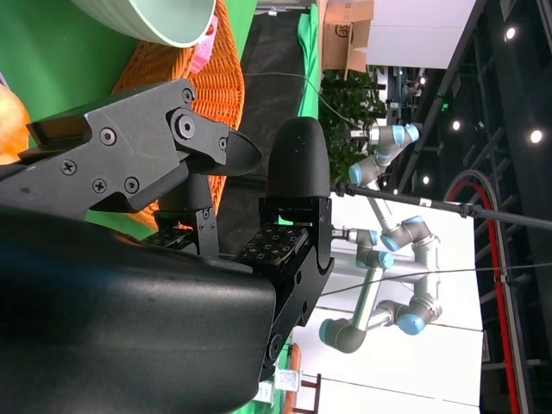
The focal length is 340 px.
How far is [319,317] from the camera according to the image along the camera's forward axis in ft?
6.032

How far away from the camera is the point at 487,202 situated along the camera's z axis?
4.060m

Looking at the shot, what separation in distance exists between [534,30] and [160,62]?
4.317 meters

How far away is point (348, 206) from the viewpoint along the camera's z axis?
2134 millimetres

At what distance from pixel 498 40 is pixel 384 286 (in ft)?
12.335

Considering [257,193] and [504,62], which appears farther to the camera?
[504,62]

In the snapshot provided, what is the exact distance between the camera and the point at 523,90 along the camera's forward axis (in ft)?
11.292

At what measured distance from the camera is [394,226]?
5.625 feet

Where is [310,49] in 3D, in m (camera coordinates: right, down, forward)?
(0.116, -0.582, 1.242)

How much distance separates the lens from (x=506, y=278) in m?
3.379

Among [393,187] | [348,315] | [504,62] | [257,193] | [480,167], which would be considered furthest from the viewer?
[393,187]

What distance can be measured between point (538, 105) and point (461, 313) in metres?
2.637

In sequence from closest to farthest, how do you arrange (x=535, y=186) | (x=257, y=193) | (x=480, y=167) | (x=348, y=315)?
(x=257, y=193) → (x=348, y=315) → (x=535, y=186) → (x=480, y=167)

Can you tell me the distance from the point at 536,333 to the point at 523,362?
35.3 centimetres

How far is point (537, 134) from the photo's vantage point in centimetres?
319.0

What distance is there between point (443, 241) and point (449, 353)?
0.668 metres

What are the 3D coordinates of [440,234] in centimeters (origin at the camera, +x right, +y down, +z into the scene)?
(100.2, 17.6, 208.5)

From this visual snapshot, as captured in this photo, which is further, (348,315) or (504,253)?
(504,253)

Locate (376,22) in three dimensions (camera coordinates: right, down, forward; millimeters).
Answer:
(687, -1302, 2361)

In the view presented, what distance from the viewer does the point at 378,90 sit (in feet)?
14.908

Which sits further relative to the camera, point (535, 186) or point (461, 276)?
point (535, 186)

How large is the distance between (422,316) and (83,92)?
1.593 meters

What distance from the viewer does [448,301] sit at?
177.9 centimetres
